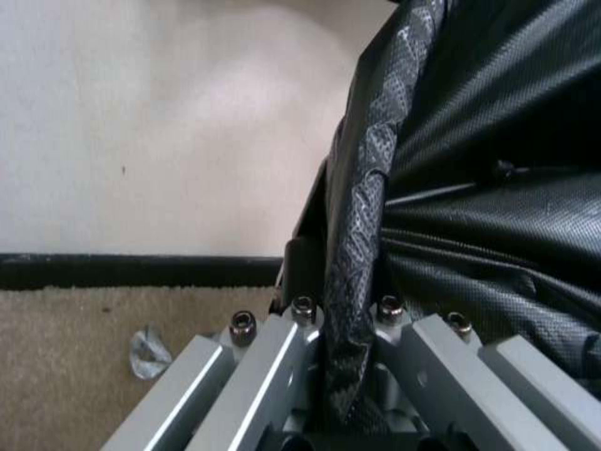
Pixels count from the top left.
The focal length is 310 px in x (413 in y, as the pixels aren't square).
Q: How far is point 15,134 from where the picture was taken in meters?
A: Roughly 0.307m.
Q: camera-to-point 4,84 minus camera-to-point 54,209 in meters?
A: Roughly -0.084m.
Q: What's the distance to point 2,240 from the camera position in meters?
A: Roughly 0.371m.
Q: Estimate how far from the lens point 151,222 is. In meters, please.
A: Roughly 0.412m.
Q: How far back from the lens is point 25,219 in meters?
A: Roughly 0.363m.
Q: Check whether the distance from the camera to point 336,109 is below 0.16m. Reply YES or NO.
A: NO.
